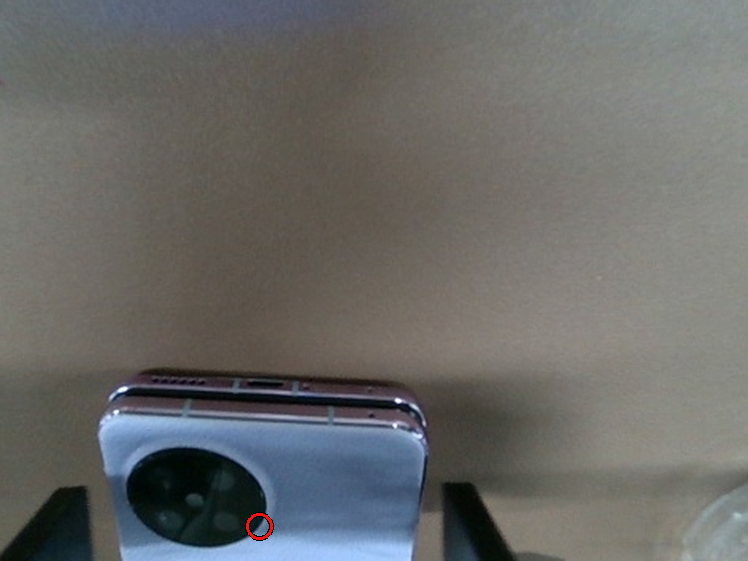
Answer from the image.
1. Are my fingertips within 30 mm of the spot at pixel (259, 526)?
Yes.
